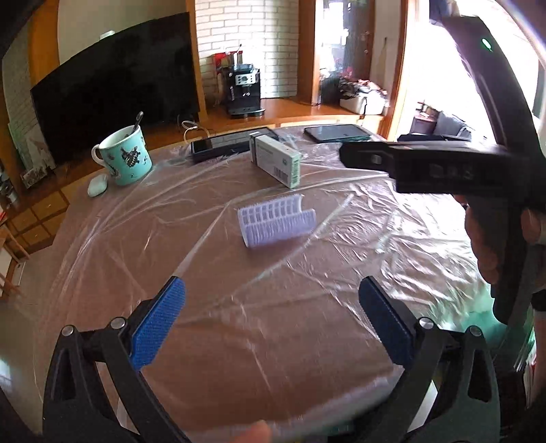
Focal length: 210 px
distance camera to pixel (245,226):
7.3 inches
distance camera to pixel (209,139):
14.3 inches
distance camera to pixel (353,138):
15.2 inches
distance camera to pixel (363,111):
51.5 inches
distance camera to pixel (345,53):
48.7 inches
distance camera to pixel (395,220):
9.3 inches
